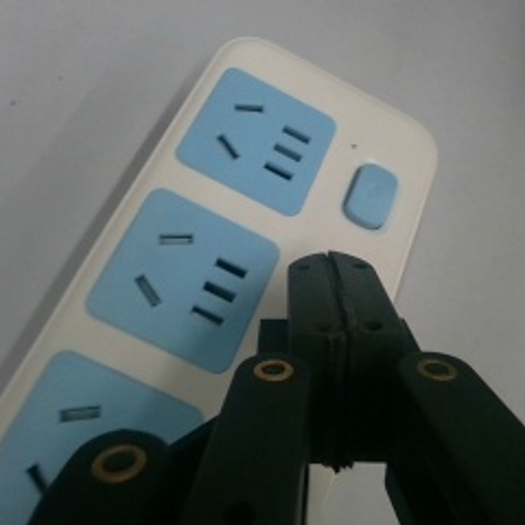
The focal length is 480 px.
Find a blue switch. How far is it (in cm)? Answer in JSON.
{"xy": [370, 195], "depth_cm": 12.7}
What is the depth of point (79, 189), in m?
0.140
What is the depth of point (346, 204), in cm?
12.5
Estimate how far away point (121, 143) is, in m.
0.148
